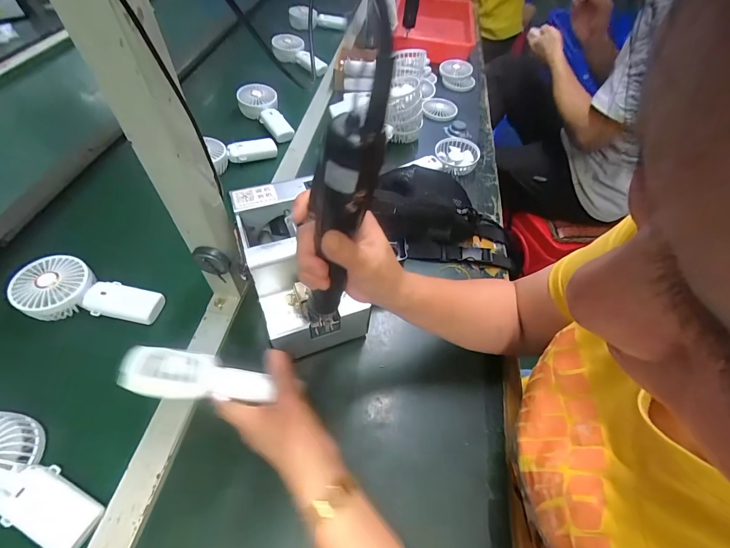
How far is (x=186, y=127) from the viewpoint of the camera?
0.969 ft

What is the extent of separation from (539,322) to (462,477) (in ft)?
0.68

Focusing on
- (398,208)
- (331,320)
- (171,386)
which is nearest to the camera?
(171,386)

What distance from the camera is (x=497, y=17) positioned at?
1.24 metres

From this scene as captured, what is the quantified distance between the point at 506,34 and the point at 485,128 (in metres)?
0.83

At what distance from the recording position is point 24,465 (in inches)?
13.46

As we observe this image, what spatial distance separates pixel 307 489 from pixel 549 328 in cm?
31.9

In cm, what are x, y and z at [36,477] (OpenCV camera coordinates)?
(-32.6, 20.2, 33.6)

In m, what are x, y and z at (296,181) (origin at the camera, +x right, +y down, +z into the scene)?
(-0.086, -0.116, 0.426)

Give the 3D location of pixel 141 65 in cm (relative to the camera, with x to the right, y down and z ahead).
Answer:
(-16.0, -15.0, 24.4)

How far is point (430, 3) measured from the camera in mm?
956

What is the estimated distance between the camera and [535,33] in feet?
2.61

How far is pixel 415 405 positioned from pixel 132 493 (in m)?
0.32

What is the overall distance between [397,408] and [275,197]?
308mm

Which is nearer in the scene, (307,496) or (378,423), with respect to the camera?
(307,496)

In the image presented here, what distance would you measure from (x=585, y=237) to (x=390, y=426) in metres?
0.74

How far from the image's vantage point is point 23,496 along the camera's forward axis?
0.33m

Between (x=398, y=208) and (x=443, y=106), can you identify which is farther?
(x=443, y=106)

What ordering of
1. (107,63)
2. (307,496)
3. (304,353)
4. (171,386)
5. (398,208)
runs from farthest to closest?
(398,208) → (304,353) → (171,386) → (307,496) → (107,63)

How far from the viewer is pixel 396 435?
428 mm

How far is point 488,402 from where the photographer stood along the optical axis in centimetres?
43.0

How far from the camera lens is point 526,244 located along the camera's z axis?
950 millimetres

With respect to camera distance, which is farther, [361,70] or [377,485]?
[361,70]
